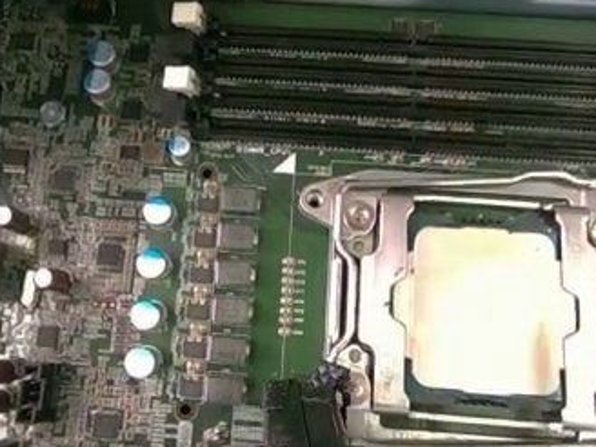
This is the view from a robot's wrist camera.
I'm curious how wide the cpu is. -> Roughly 5.0 cm
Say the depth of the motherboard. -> Roughly 21.5 cm
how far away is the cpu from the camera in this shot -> Roughly 19.5 cm
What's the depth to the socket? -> Roughly 20.5 cm
